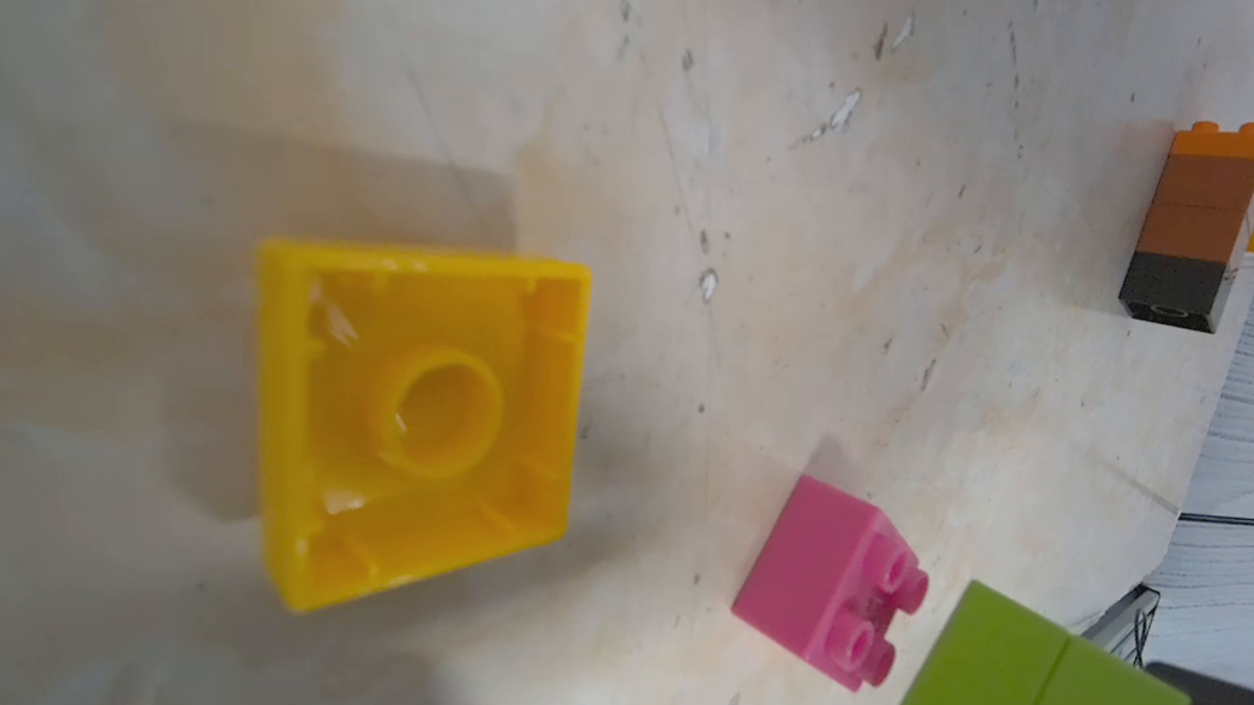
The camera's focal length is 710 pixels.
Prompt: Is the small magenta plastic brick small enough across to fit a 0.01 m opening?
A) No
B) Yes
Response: A) No

